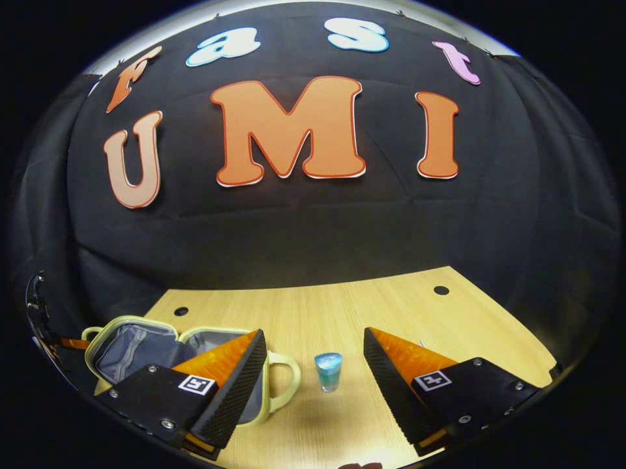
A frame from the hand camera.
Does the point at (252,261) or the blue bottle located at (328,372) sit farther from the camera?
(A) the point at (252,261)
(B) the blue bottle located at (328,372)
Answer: A
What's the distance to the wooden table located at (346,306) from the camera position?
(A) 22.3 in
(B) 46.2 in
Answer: A
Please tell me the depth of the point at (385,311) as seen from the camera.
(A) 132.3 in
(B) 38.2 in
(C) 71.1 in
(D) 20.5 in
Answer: D
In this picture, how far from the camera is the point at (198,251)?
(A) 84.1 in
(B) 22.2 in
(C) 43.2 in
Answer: B
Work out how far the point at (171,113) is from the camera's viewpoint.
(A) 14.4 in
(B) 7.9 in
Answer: A
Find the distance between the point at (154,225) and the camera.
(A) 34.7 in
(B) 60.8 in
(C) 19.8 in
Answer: C
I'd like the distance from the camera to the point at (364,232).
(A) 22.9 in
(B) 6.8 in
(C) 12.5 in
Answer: A
